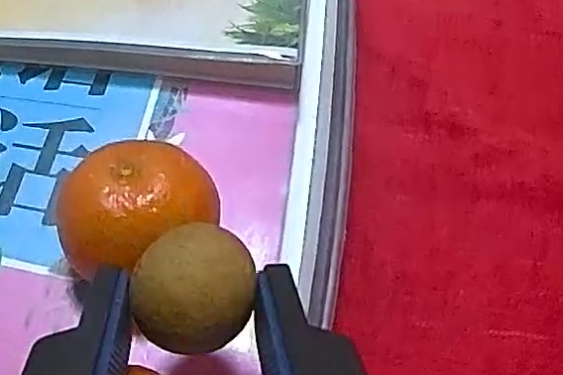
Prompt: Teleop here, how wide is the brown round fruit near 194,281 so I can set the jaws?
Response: roughly 0.023 meters

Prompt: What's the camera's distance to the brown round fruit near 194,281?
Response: roughly 0.109 meters

